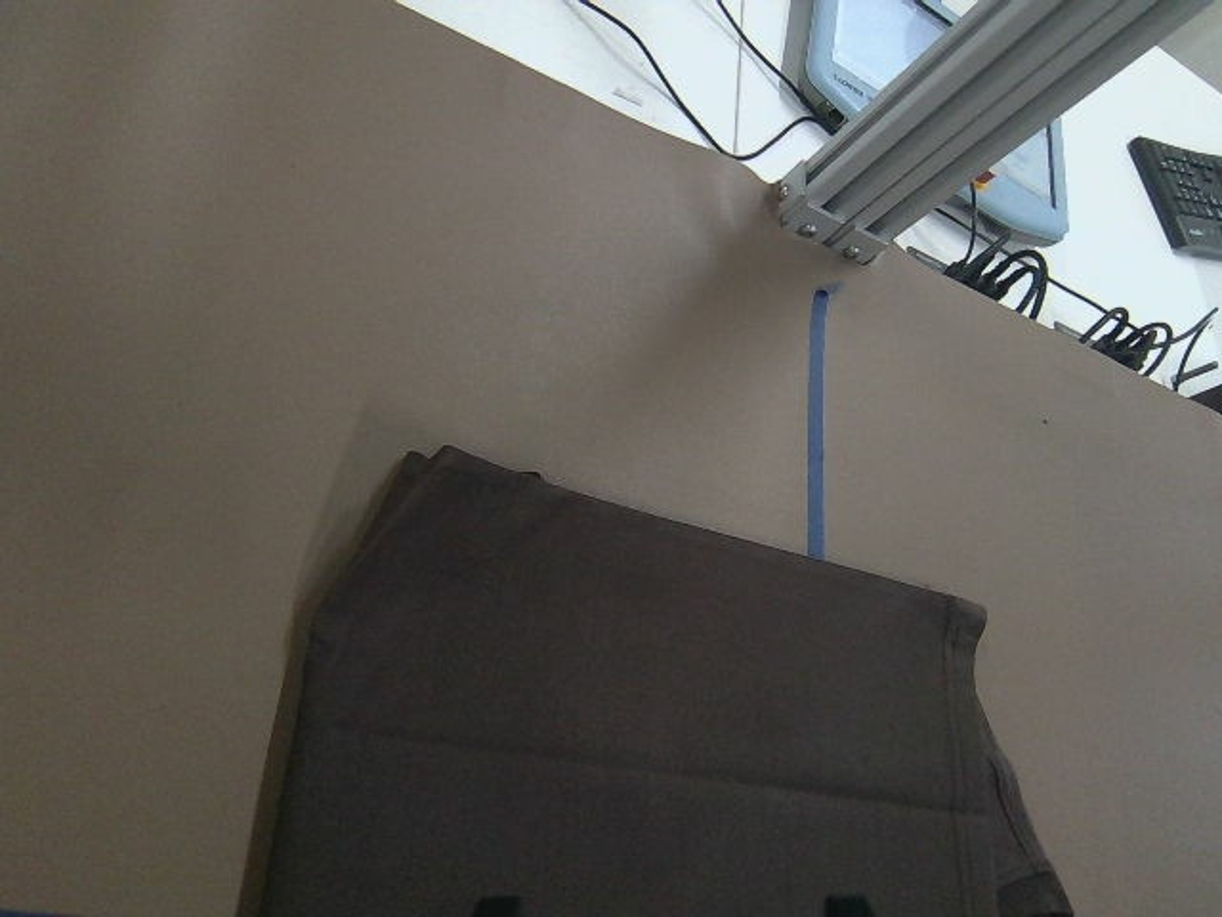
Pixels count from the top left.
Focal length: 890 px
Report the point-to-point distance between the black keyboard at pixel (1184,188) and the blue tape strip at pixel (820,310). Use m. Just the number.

0.80

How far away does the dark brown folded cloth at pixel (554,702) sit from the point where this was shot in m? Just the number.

0.34

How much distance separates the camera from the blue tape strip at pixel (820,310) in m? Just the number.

0.50

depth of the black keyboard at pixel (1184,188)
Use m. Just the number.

1.03

